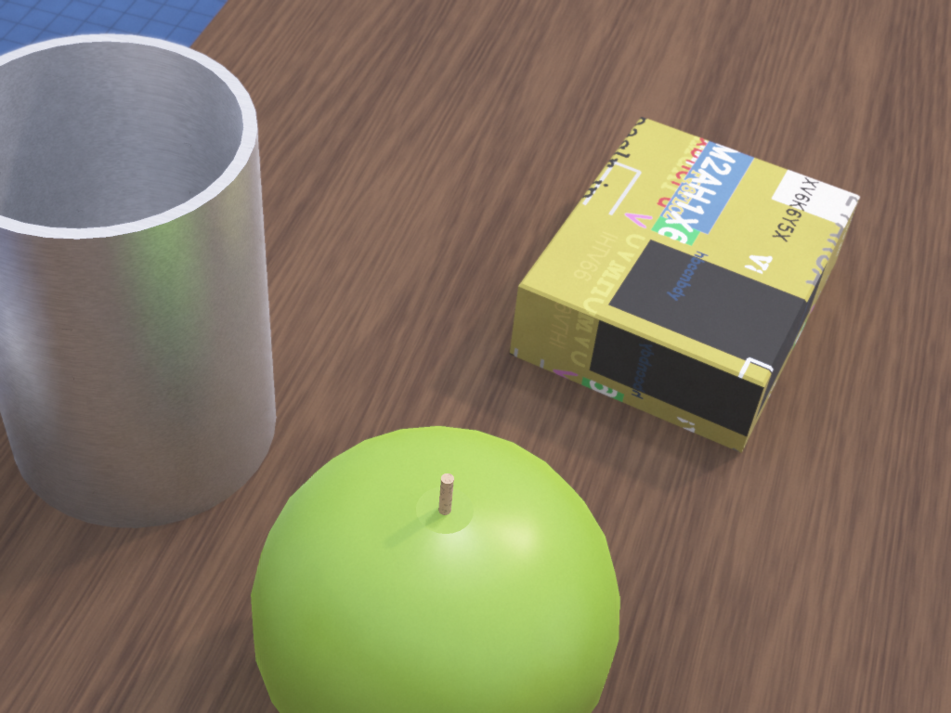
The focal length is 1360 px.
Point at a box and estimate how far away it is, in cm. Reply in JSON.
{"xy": [683, 280], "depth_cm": 37.5}
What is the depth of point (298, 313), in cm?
39.7
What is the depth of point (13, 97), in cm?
31.3
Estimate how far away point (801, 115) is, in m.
0.478
